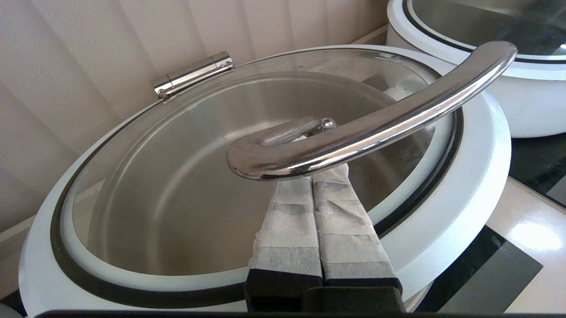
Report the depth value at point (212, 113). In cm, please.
35.5 centimetres
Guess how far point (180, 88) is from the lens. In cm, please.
38.7 centimetres
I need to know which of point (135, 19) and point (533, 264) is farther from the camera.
point (135, 19)
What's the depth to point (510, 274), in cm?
29.7 centimetres
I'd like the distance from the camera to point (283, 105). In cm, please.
36.3 centimetres
